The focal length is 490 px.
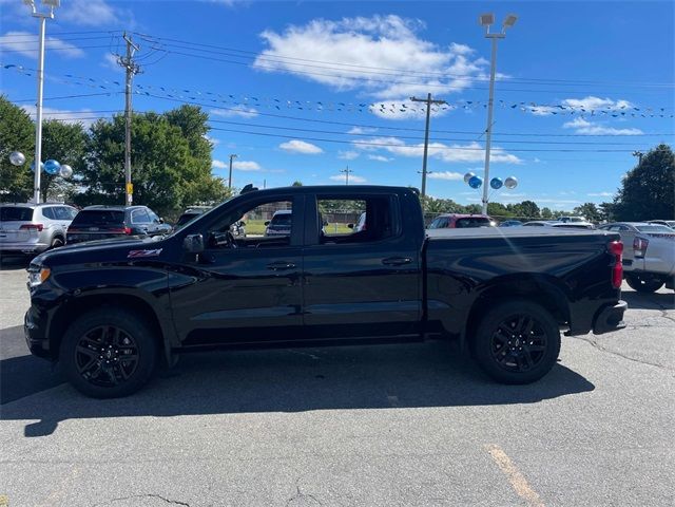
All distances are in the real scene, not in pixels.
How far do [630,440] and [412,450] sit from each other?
165 cm

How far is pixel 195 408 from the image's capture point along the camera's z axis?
4277 mm

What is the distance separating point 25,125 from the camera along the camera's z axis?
127 feet

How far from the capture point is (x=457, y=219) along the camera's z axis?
14.2m

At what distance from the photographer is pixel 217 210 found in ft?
15.3

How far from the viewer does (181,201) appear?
45.8 metres

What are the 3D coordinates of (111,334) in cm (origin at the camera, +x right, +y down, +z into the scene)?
(-204, 73, 441)

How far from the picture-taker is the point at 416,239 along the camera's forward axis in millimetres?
4711

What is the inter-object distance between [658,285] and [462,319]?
8.34 metres

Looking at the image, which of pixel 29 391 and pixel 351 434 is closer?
pixel 351 434

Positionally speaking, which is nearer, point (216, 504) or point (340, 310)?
point (216, 504)

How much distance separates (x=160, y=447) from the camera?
11.8 ft

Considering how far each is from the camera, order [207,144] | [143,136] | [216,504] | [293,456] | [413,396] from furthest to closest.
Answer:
[207,144]
[143,136]
[413,396]
[293,456]
[216,504]

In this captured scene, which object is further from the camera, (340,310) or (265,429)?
(340,310)

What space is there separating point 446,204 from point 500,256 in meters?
62.7

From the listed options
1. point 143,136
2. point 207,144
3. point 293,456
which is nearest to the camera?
point 293,456

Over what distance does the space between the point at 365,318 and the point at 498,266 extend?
1383 millimetres

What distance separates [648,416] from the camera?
4.12m

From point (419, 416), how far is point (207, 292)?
215 cm

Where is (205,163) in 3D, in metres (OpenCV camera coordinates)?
(-15.54, -10.59, 57.59)

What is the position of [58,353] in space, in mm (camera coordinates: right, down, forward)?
(-2542, 908, 4469)

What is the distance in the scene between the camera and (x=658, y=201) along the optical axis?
44344mm

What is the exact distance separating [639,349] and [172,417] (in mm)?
5599
